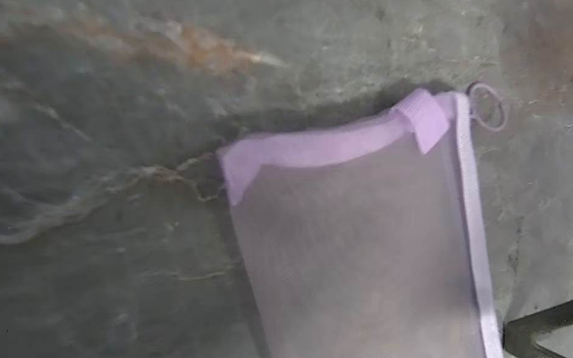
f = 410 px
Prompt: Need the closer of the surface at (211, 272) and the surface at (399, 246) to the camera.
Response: the surface at (211, 272)

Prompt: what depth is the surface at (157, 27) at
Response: around 114 mm

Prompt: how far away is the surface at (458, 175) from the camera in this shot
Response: around 176 mm

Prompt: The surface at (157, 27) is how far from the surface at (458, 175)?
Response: around 128 mm

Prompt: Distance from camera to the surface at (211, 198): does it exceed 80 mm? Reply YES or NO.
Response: YES

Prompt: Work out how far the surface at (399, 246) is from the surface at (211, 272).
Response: around 74 mm

